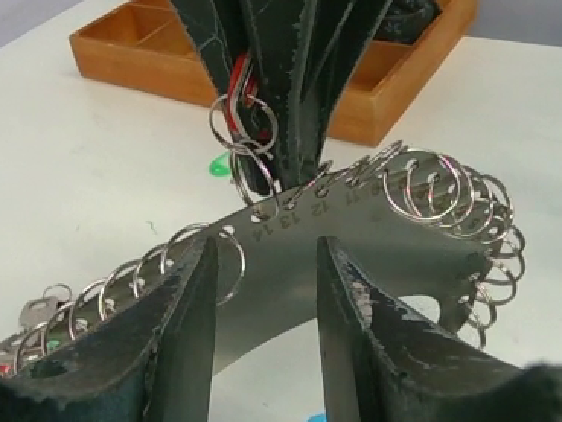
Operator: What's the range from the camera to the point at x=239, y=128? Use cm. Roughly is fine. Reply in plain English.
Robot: The point at x=239, y=128 appears at a camera distance of 15 centimetres.
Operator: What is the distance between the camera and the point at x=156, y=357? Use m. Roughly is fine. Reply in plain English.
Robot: The point at x=156, y=357 lies at roughly 0.08 metres from the camera.
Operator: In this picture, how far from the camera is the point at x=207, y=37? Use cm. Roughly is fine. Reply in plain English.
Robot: The point at x=207, y=37 lies at roughly 14 centimetres from the camera.
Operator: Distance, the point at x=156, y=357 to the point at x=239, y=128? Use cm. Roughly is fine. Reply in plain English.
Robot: A straight line from the point at x=156, y=357 to the point at x=239, y=128 would be 8 centimetres long.
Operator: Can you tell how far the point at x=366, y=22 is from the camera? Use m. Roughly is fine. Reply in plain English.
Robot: Looking through the camera, the point at x=366, y=22 is about 0.17 metres away.
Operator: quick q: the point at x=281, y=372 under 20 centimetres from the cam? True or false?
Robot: false
